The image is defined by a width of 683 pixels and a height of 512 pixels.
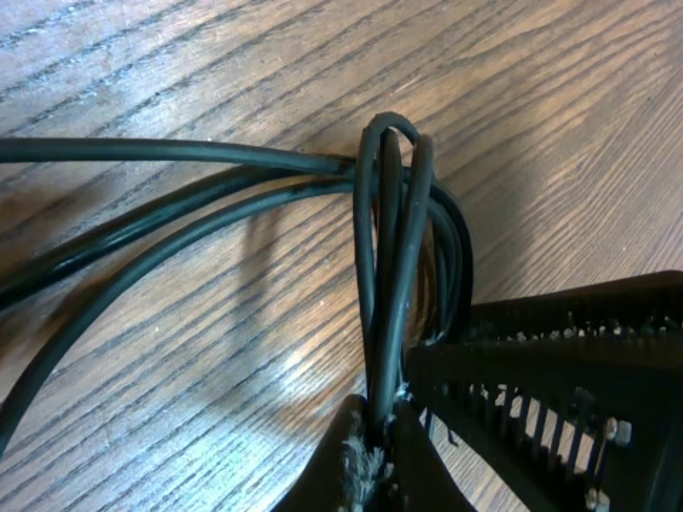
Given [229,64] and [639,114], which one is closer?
[229,64]

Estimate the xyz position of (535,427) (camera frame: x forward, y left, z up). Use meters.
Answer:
(0.126, -0.055, -0.049)

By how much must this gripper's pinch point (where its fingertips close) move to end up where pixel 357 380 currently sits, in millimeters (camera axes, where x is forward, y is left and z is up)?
(60, 2, -8)

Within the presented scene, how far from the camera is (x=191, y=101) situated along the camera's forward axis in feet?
0.37

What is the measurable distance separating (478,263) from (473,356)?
59 millimetres

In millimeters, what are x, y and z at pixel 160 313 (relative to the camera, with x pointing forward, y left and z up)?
(117, 44, -14)

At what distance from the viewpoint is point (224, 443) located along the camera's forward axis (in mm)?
131

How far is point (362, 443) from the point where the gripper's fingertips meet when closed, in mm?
21

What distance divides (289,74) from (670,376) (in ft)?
0.38

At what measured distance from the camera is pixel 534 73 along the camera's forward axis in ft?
0.60

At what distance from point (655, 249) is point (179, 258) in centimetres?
28.5

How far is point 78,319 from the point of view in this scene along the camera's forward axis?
10.6cm

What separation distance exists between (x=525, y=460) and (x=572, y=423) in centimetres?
1.9

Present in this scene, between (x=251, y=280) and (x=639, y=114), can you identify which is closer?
(x=251, y=280)

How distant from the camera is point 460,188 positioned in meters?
0.17

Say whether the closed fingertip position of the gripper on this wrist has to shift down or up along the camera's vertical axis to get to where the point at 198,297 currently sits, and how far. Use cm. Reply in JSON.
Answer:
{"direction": "up", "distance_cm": 2.3}

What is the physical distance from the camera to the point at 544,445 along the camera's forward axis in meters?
0.13

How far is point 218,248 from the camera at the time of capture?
12.2 cm

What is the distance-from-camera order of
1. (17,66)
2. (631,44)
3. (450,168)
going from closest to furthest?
(17,66) < (450,168) < (631,44)

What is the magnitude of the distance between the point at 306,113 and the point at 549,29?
123 mm

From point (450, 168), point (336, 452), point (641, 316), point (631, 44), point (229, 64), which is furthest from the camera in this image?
point (631, 44)

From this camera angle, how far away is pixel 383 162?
0.11m

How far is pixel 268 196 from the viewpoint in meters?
0.13

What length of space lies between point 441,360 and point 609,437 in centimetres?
4.9

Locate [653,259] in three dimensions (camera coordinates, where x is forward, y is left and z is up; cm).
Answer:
(27.5, -19.8, -0.2)

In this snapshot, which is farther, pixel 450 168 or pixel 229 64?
pixel 450 168

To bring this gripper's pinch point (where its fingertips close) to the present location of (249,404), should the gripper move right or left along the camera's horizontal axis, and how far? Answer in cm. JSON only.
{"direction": "left", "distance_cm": 3.4}
